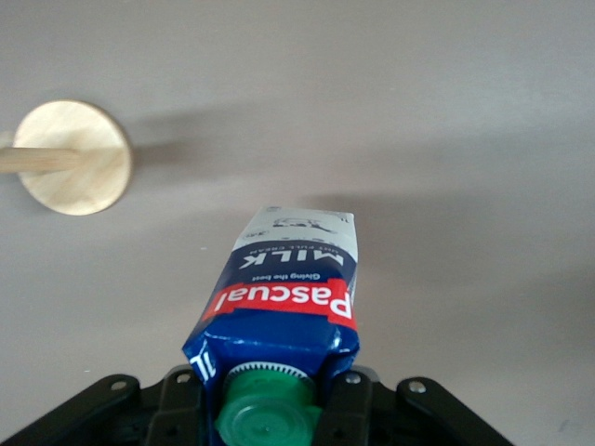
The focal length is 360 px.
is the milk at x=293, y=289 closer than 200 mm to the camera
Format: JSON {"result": true}
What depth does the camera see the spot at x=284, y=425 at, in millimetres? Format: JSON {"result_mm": 111}
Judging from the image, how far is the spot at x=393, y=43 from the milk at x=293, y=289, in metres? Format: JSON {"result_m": 0.34}
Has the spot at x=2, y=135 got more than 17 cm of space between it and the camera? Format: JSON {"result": true}
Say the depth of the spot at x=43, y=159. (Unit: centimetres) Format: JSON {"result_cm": 34}
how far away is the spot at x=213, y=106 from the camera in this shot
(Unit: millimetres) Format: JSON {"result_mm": 391}
